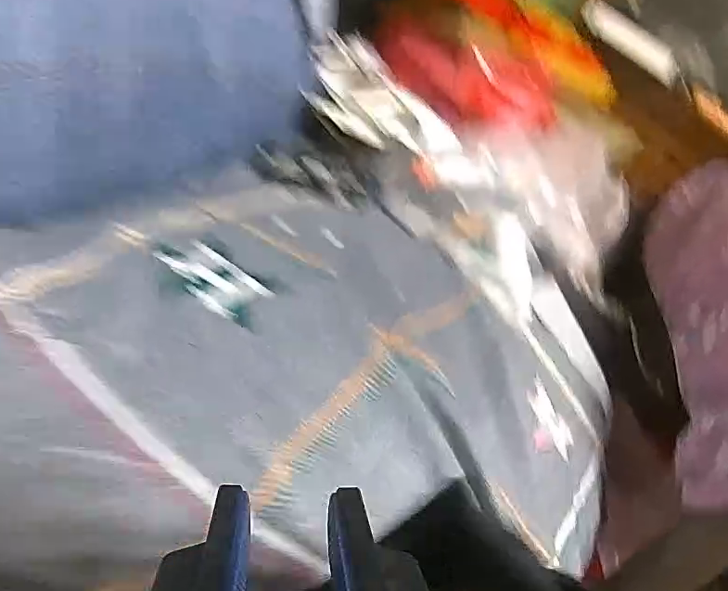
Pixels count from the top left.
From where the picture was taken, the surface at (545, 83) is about 72 centimeters away.
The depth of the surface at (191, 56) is 47 centimeters.
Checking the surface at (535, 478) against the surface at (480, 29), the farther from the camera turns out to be the surface at (480, 29).
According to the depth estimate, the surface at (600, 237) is 81 centimeters from the camera.
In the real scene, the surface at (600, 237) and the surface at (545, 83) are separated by 24 centimeters, point to point.
